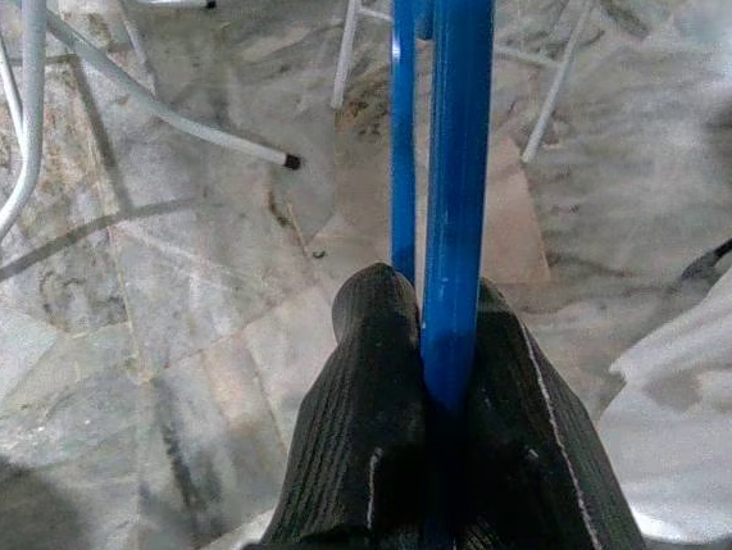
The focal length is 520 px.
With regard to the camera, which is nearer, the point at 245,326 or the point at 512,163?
the point at 245,326

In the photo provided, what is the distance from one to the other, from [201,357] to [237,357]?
2.12 inches

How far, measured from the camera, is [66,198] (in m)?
0.90

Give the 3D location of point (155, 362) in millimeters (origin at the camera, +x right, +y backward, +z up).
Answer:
(-318, -787, -132)

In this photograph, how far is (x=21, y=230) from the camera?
0.87 m

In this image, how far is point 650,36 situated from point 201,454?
1.28m

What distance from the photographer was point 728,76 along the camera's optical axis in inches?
44.94

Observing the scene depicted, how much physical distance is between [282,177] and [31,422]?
540 millimetres

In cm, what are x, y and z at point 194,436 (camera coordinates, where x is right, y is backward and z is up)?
(-24.6, -74.1, -23.1)

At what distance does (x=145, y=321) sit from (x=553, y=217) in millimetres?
724

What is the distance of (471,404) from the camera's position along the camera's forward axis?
62 millimetres

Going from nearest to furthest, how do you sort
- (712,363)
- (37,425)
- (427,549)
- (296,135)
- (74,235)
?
(427,549)
(712,363)
(37,425)
(74,235)
(296,135)

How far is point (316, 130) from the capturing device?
0.98 m

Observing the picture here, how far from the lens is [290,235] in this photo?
0.89 m

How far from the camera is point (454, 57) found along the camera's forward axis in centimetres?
5.8

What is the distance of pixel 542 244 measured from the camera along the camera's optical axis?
36.40 inches

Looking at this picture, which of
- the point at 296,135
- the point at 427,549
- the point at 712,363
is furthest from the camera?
the point at 296,135

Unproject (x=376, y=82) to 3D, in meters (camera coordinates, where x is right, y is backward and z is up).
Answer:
(0.020, -1.040, 0.383)

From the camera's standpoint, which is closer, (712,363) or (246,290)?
(712,363)

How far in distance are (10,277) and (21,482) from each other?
12.63 inches

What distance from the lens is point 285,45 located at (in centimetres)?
107.1

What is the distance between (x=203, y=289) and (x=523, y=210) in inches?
22.87
